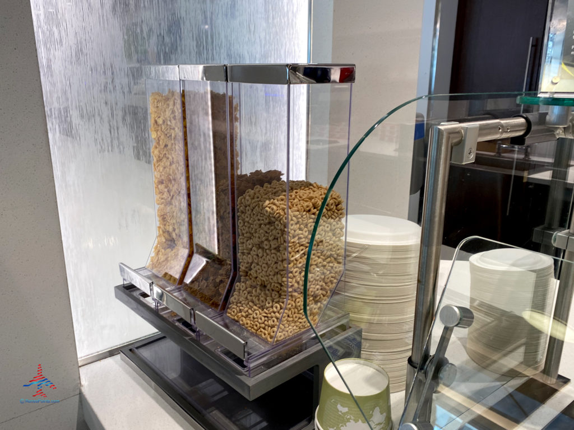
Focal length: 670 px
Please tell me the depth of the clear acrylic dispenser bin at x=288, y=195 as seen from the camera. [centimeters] 93.0 cm or so.
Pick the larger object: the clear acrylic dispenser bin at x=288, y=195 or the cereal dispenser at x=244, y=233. The cereal dispenser, I'd say.
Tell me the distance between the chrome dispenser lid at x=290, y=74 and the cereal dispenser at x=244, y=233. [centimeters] Looks like 26.0 cm.
